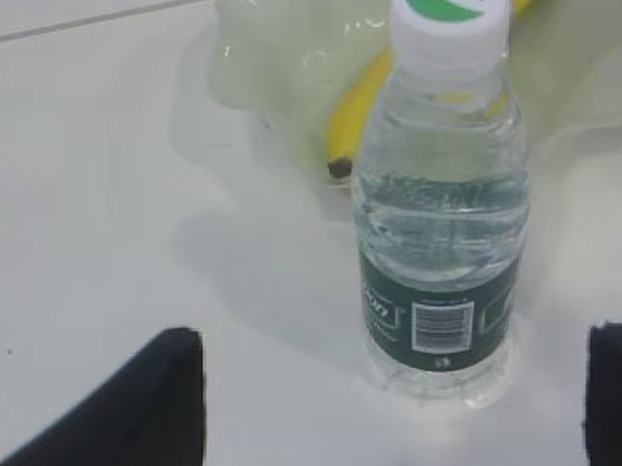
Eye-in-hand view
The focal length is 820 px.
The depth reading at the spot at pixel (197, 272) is 15.0 in.
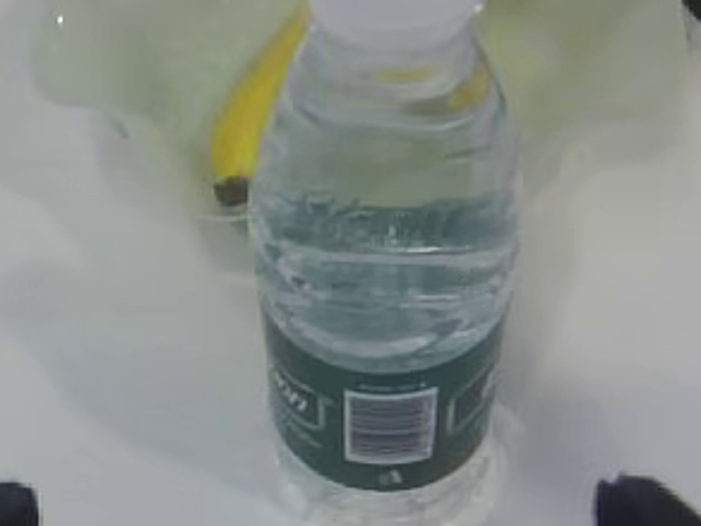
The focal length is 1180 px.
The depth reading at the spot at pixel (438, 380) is 10.3 in.
